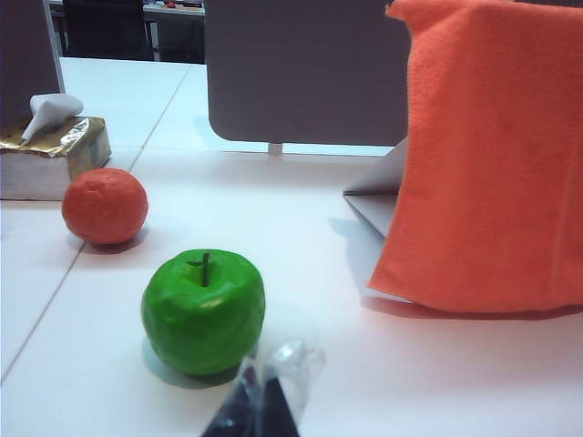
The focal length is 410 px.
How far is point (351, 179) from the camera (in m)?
0.584
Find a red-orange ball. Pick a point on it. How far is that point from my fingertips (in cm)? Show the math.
Where the fingertips would meet: pixel (258, 385), depth ≈ 9.5 cm
Red-orange ball: pixel (106, 200), depth ≈ 36.2 cm
Forward = object depth - fingertip depth = 36.2 - 9.5 = 26.7 cm
Right of the fingertips ≈ -15.9 cm
Down from the fingertips ≈ -5.4 cm
Straight-line distance = sqrt(forward^2 + right^2 + down^2) = sqrt(26.7^2 + (-15.9)^2 + (-5.4)^2) = 31.5 cm
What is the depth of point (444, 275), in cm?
32.1
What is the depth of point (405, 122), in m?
0.644
